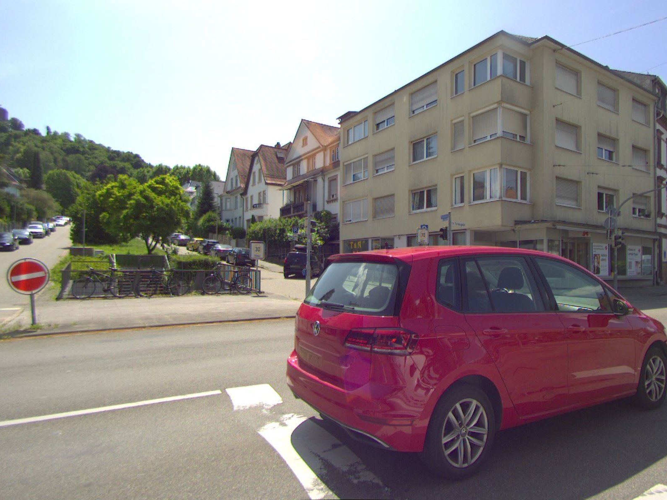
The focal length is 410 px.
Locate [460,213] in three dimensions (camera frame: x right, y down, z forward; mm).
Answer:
(6841, -1868, 21758)

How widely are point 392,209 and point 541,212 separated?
370 inches

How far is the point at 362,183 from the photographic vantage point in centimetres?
3001

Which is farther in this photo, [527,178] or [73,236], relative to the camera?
[73,236]

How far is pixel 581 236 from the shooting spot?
22.2 meters

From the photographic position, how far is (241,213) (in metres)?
62.2

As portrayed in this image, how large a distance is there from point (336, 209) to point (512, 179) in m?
19.0

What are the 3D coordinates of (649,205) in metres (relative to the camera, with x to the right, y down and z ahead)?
(21.23, -2.91, 26.70)

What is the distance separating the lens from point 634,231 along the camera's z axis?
22648mm

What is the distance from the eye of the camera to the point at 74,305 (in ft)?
36.9

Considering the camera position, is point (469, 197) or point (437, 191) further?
point (437, 191)

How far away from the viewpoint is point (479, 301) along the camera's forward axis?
10.9 ft

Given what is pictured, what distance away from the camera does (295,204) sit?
42929 mm

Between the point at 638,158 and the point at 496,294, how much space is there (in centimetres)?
3074

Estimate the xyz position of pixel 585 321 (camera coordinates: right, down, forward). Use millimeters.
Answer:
(2226, 601, 3519)

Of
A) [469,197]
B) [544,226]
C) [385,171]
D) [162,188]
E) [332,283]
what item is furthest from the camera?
[162,188]

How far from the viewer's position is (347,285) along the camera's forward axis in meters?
2.57

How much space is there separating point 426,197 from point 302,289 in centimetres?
2214

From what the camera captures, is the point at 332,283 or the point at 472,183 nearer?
the point at 332,283

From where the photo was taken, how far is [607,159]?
78.5 ft

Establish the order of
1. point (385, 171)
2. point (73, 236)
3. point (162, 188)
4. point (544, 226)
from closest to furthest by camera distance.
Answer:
point (544, 226), point (385, 171), point (162, 188), point (73, 236)

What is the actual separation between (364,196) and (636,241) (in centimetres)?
1779

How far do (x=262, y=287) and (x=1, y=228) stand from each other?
53.0 m
